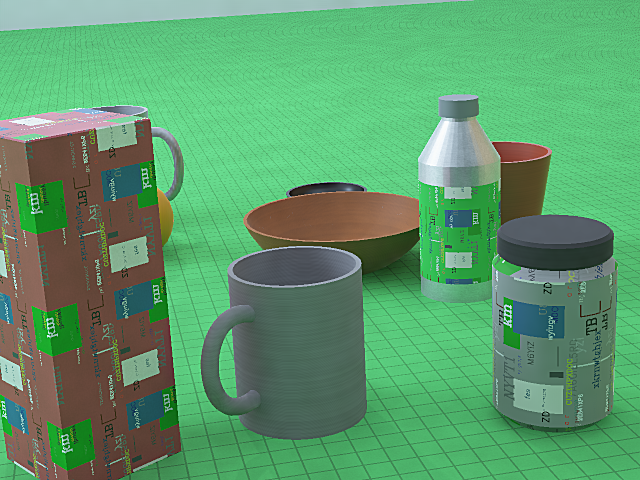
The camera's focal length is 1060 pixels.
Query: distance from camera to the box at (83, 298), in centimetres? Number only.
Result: 53.1
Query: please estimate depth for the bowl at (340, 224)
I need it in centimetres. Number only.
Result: 96.6
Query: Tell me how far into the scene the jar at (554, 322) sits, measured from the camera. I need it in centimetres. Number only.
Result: 57.0
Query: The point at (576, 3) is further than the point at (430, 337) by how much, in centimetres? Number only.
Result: 277.6
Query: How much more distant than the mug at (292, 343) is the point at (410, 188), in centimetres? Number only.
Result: 57.6
